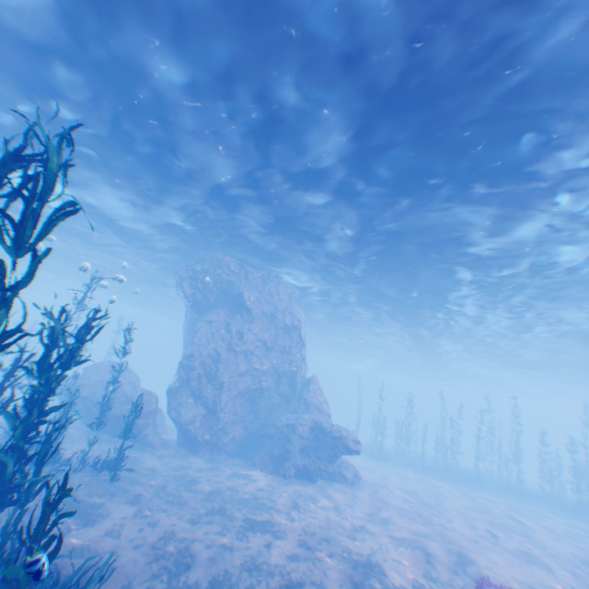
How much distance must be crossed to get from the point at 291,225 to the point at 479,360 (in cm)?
3227

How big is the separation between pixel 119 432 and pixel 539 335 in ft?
102

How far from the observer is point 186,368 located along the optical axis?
17391mm

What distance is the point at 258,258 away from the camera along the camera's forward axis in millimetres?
21062

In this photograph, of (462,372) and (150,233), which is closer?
(150,233)

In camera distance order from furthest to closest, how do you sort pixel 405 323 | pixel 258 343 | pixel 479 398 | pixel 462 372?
pixel 479 398
pixel 462 372
pixel 405 323
pixel 258 343

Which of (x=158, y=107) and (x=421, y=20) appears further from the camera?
(x=158, y=107)

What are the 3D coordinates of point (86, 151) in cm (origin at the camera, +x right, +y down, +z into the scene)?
(-971, -669, 1377)

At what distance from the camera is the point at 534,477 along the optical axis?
45875 mm

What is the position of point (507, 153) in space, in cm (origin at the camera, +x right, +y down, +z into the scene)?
(692, -459, 956)

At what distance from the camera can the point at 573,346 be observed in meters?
24.9

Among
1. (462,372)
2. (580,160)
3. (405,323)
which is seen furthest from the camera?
(462,372)

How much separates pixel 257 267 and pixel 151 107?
43.0ft

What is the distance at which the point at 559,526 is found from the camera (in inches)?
695

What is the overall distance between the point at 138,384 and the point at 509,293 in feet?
80.6

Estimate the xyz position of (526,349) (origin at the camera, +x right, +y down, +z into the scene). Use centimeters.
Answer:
(2223, 524, 2817)

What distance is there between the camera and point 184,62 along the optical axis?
8.90m

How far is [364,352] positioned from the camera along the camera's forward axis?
1794 inches

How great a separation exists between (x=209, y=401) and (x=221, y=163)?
1294 cm

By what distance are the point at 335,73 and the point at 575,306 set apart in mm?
20427

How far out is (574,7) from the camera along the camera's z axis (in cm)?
617

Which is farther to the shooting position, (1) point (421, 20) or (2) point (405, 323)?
(2) point (405, 323)

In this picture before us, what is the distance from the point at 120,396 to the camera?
16.9m
